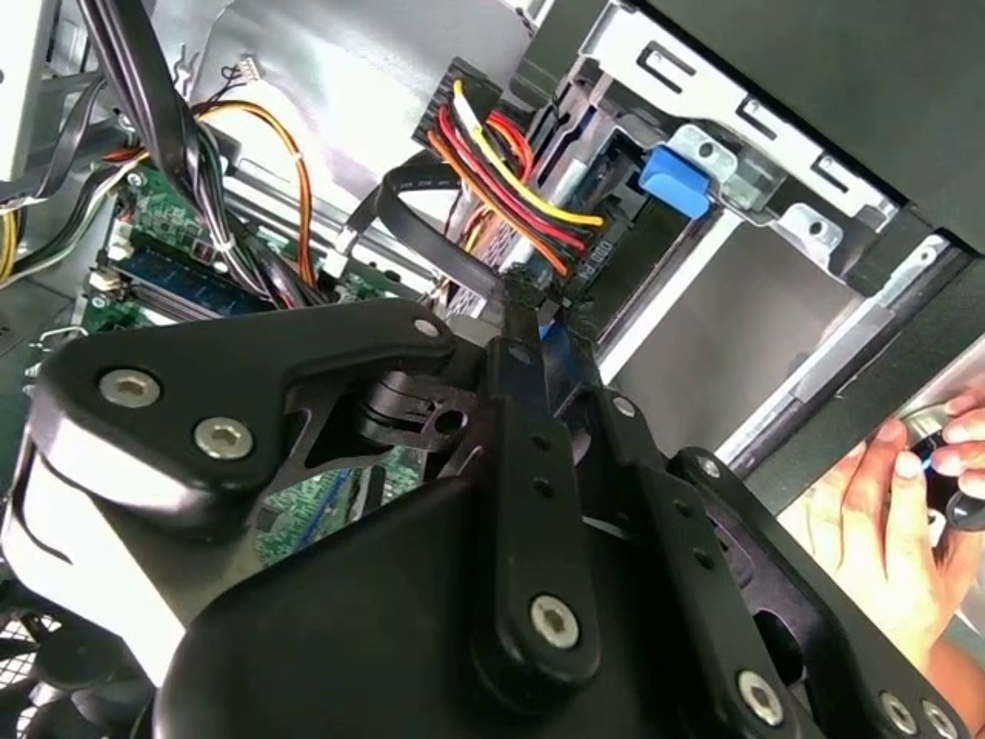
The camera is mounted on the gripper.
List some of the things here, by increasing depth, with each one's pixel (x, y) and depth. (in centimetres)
blue plastic latch: [665, 176]; 14.0 cm
black cable bundle: [122, 36]; 15.3 cm
white cable connector: [334, 264]; 25.5 cm
white cable connector: [250, 73]; 27.0 cm
white cable connector: [123, 250]; 27.8 cm
white cable connector: [103, 280]; 28.7 cm

